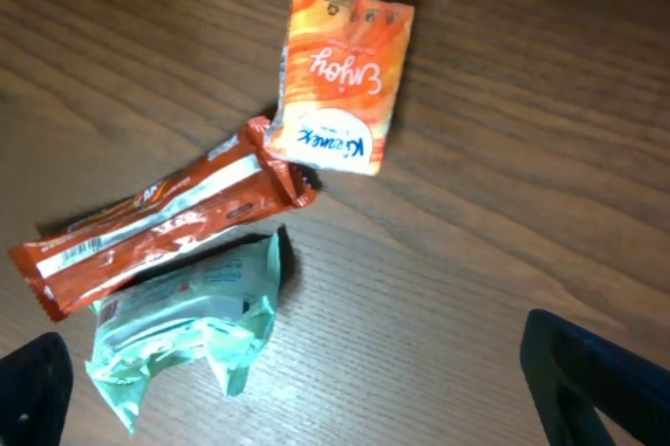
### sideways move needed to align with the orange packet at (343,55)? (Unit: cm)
right by 2.4

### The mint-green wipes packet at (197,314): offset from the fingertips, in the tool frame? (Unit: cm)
left by 4.0, down by 6.3, forward by 9.2

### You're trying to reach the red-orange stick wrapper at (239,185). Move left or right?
left

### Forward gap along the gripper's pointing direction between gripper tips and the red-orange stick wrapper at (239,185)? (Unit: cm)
12.8

